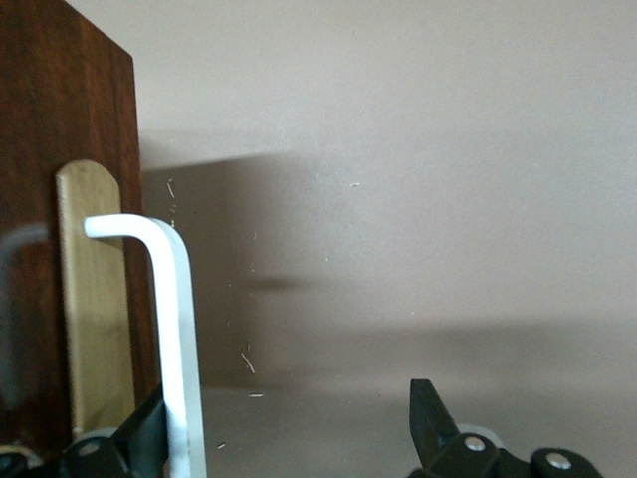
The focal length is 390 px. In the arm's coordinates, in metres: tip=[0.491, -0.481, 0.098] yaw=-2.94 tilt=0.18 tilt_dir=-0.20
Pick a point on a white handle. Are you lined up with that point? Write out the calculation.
White handle: at (166, 248)
Going straight down, the gripper lands at: (332, 328)
Gap right in the image ~ -0.035 m
Gap up in the image ~ 0.062 m
Image right, in the arm's axes = (cos(yaw), sin(yaw)) = (cos(-2.94), sin(-2.94)) = (-0.980, -0.200)
Image up, in the arm's axes = (-sin(yaw), cos(yaw)) = (0.200, -0.980)
Move = gap right * image right + gap up * image up = -0.035 * (-0.980, -0.200) + 0.062 * (0.200, -0.980) = (0.047, -0.054) m
Goal = tip + move = (0.491, -0.481) + (0.047, -0.054) = (0.538, -0.535) m
Distance to move = sqrt(0.047**2 + (-0.054)**2) = 0.072 m
Lined up (within 0.02 m)? 0.072 >= 0.02, so no
